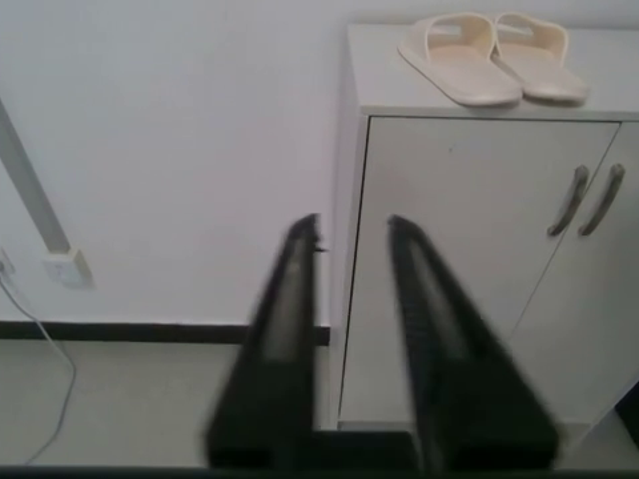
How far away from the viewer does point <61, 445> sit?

95.8 cm

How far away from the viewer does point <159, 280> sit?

102.0 cm

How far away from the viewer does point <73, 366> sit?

108.8 cm

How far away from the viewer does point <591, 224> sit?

54.0 cm

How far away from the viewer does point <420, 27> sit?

51.3 cm

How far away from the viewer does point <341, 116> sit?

71.6 cm

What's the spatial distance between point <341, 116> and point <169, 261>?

52.5 cm

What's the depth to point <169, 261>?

98.3 cm

